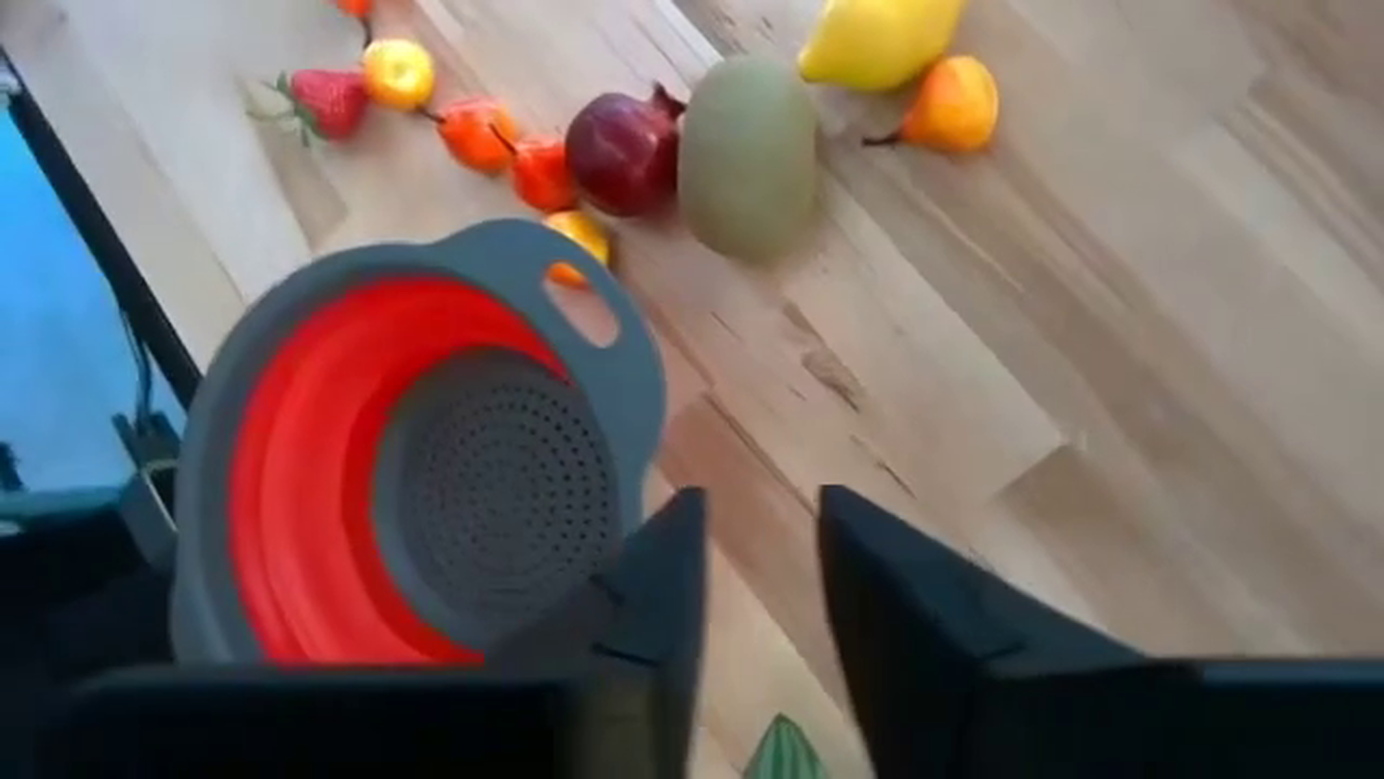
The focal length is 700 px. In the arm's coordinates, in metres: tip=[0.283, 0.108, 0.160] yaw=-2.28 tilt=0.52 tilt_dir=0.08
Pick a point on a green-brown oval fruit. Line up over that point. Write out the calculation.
Green-brown oval fruit: pixel (747, 148)
Spot straight below the gripper: (905, 437)
Gap right in the image ≈ -0.047 m
Gap up in the image ≈ 0.102 m
Image right, in the arm's axes = (cos(yaw), sin(yaw)) = (cos(-2.28), sin(-2.28)) = (-0.651, -0.759)
Image up, in the arm's axes = (-sin(yaw), cos(yaw)) = (0.759, -0.651)
Move = gap right · image right + gap up · image up = -0.047 · (-0.651, -0.759) + 0.102 · (0.759, -0.651) = (0.108, -0.031) m
New position = tip + move = (0.283, 0.108) + (0.108, -0.031) = (0.391, 0.077) m
Distance to move = √(0.108² + (-0.031)²) = 0.112 m
Already lined up (within 0.02 m)? 0.112 ≥ 0.02, so no
